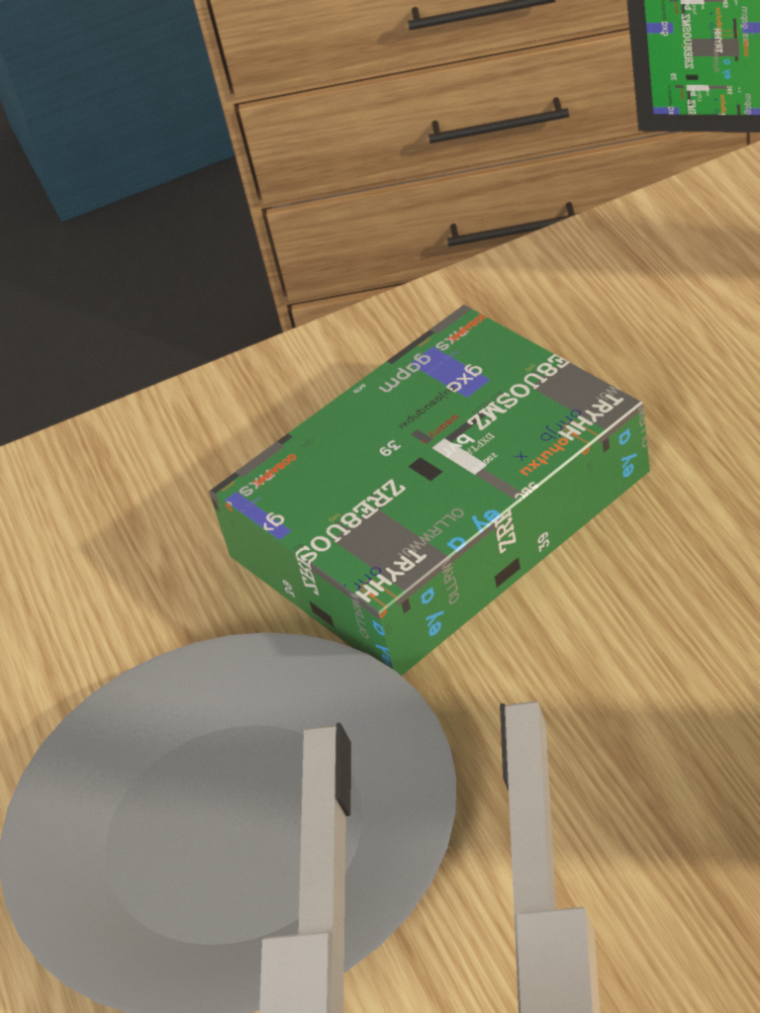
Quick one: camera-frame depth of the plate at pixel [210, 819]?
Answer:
0.857 meters
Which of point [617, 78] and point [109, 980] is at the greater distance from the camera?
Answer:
point [617, 78]
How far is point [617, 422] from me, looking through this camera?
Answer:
0.929 meters
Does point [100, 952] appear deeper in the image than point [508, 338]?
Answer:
nope
